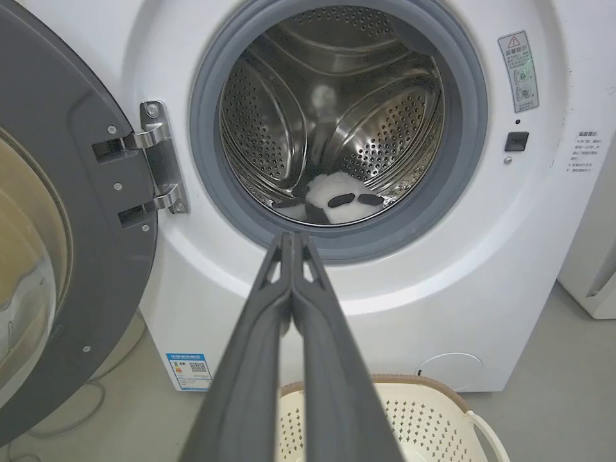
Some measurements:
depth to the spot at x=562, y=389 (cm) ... 59.2
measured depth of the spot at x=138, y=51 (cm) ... 30.6
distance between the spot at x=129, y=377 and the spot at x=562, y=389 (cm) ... 86.3
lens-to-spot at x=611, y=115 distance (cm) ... 31.9
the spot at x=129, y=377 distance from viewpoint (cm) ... 65.6
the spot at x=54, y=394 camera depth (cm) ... 33.9
